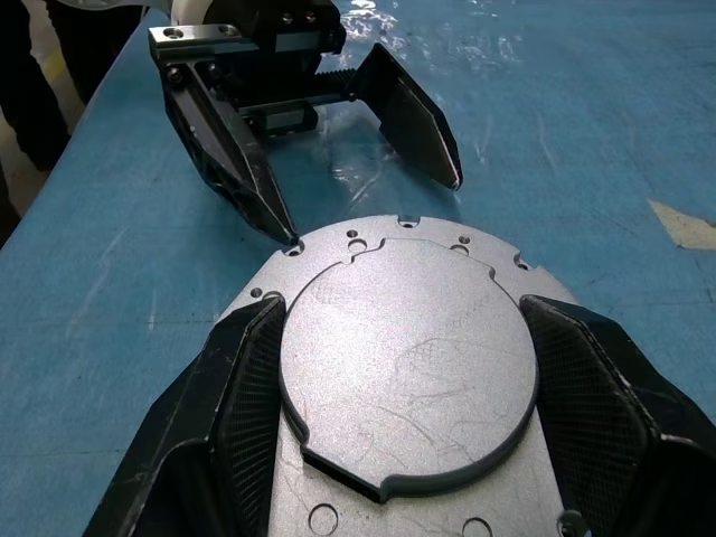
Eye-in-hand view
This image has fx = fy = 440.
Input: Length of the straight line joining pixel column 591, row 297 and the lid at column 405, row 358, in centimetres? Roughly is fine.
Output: About 10 centimetres.
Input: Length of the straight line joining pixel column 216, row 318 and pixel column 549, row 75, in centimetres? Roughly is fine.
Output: About 23 centimetres.
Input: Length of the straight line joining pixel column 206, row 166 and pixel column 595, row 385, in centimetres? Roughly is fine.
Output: About 13 centimetres.
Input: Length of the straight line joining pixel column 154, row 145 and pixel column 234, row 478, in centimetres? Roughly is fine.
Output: About 19 centimetres.
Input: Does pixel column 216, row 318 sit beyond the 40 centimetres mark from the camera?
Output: No
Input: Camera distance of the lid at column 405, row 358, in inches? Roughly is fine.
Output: About 3 inches from the camera.
